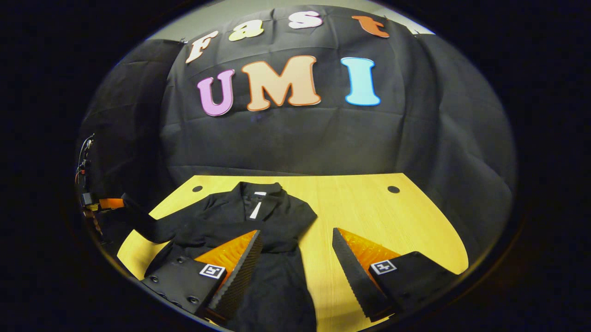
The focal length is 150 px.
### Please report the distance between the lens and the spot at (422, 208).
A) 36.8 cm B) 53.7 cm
A

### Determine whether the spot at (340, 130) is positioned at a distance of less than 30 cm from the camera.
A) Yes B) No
B

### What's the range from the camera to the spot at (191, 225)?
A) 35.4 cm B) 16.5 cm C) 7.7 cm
A

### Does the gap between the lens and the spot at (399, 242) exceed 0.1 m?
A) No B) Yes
B

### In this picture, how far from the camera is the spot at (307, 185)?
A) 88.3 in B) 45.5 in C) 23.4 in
C

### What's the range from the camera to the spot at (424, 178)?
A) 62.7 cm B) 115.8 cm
A

